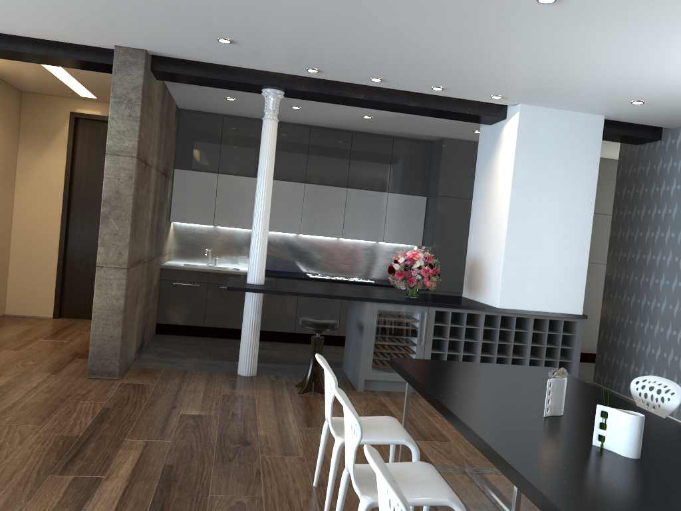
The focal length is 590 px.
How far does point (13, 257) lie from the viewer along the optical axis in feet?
26.0

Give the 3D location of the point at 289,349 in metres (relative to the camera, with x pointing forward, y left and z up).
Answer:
(7.51, 0.65, -1.20)

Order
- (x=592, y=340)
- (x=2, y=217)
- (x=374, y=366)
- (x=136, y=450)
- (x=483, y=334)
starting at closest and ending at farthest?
1. (x=136, y=450)
2. (x=374, y=366)
3. (x=483, y=334)
4. (x=2, y=217)
5. (x=592, y=340)

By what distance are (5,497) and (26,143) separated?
19.9 feet

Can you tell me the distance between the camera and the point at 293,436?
4.37 metres

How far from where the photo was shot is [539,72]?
15.8 ft

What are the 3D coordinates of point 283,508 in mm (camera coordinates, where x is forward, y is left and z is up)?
(3225, 311, -1384)

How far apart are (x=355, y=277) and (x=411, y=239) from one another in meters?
1.01

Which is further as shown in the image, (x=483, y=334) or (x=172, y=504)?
(x=483, y=334)

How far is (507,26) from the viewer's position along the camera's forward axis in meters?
3.91

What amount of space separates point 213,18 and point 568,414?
3.52 meters

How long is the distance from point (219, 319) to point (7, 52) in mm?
3848

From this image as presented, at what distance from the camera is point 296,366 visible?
664cm

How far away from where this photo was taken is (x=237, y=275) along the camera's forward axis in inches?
305

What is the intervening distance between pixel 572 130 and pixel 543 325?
203 cm

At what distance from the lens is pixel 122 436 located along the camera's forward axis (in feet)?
13.2

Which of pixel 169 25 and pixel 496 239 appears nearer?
pixel 169 25

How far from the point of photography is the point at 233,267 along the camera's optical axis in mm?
8340

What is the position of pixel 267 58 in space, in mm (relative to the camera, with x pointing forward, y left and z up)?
(5173, 639, 1730)

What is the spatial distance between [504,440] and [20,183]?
24.7 feet

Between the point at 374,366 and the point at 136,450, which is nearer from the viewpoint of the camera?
the point at 136,450

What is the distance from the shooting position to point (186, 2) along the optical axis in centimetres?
403

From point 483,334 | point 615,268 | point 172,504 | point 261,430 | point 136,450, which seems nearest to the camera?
point 172,504
